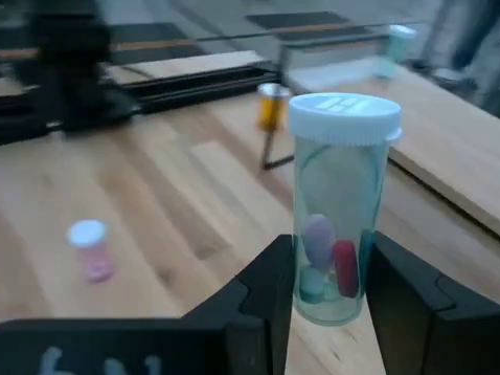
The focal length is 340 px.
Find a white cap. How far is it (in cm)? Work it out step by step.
Location: (353, 119)
Edge pixels: (289, 119), (400, 119)
Size in pixels = 400 − 289 = 111 px
Actual size ≈ 2.6 cm
Depth = focal length × actual size ÷ size in pixels = 340 × 2.6 ÷ 111 = 8.0 cm
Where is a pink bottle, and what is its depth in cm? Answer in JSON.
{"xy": [87, 229], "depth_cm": 28.7}
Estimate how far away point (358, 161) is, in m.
0.080
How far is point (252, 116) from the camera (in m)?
0.596
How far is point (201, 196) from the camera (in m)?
0.430
